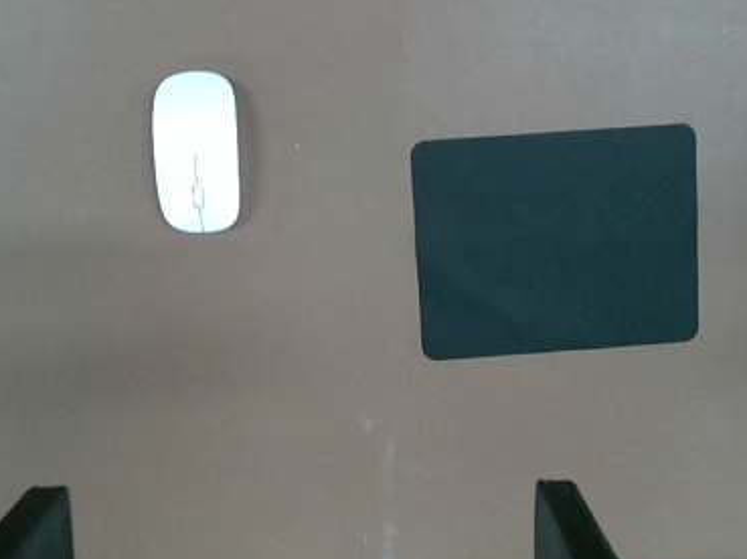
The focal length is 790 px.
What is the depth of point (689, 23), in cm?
55.2
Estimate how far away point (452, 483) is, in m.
0.60
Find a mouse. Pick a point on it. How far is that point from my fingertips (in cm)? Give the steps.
Where the fingertips would meet: pixel (307, 497), depth ≈ 16.4 cm
Mouse: pixel (195, 102), depth ≈ 54.8 cm
Ahead = object depth - fingertip depth = 54.8 - 16.4 = 38.4 cm
Right of the fingertips ≈ -10.2 cm
Down from the fingertips ≈ -13.1 cm
Total distance = sqrt(ahead^2 + right^2 + down^2) = sqrt(38.4^2 + (-10.2)^2 + (-13.1)^2) = 41.8 cm
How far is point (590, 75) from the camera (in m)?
0.56
